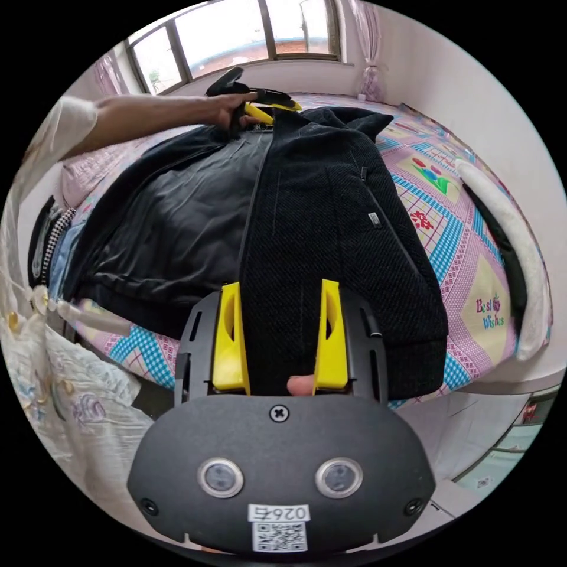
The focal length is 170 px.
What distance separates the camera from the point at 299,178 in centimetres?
24.6

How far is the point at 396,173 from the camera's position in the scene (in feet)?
0.916

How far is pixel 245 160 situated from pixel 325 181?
7.88 inches

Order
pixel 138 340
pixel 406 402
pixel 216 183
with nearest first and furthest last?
pixel 406 402 < pixel 138 340 < pixel 216 183

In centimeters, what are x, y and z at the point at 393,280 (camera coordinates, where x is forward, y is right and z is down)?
(15.7, 11.8, -0.8)

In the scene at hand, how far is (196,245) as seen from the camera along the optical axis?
0.225m

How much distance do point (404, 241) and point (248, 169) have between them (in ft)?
1.018

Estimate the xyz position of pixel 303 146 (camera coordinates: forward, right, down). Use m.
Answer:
(0.279, 0.042, -0.302)

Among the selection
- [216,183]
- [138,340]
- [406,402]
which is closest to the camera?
[406,402]

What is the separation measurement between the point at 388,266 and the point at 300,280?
10.1cm

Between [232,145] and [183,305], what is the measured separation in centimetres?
44.9

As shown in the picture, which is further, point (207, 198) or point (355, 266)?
point (207, 198)

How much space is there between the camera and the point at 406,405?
142 millimetres

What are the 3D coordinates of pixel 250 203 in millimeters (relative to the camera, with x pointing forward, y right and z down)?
(241, -52, -134)

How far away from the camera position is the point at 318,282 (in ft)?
0.584

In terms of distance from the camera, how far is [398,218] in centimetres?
19.0

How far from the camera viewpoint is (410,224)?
0.181 metres

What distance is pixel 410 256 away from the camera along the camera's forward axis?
0.168m

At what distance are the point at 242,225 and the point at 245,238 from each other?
0.030 metres

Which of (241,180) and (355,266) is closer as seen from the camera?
(355,266)

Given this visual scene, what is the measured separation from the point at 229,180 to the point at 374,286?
315 millimetres

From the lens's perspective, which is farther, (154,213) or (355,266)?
(154,213)

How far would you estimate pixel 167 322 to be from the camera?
0.198m
